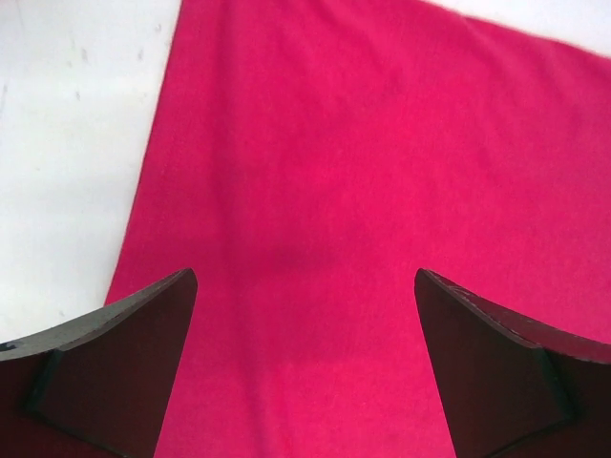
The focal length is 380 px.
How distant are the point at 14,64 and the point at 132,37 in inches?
2.98

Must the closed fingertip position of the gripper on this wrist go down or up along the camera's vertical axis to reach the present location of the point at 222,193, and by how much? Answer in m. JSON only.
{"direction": "up", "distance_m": 0.044}

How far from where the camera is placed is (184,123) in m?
0.242

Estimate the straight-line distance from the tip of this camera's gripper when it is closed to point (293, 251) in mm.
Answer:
92

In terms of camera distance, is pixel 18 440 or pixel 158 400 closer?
pixel 18 440

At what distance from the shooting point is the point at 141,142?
24.0 cm

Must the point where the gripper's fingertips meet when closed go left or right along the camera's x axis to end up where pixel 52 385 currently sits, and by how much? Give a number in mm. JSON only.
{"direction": "left", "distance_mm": 45}

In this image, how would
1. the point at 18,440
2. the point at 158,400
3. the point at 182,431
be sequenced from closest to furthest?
the point at 18,440 < the point at 158,400 < the point at 182,431

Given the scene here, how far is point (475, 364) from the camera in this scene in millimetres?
96

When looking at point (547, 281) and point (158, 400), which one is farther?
point (547, 281)

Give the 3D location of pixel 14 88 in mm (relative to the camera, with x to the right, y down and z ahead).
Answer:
(-188, -94, 237)

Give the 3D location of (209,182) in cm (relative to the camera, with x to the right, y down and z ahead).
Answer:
(-6.3, -3.4, 24.1)

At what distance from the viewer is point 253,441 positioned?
235mm

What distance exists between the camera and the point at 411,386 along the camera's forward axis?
9.57 inches

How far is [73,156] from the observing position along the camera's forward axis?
237 millimetres

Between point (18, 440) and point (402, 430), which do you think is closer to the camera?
point (18, 440)

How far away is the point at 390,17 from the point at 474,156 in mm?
110

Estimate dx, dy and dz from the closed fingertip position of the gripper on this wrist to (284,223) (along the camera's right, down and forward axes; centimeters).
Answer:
(-1.4, -2.4, 9.2)

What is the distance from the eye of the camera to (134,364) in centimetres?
9.8

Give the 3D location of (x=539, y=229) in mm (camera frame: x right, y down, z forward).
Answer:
(158, -4, 252)

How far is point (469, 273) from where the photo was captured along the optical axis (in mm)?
248

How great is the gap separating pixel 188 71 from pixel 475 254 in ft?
0.738

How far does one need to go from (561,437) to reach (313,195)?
19.3 centimetres

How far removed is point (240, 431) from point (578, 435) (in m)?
0.214

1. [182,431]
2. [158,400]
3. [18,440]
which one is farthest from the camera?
[182,431]

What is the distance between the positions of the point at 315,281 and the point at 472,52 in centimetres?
18.9

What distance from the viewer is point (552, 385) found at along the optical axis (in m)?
0.066
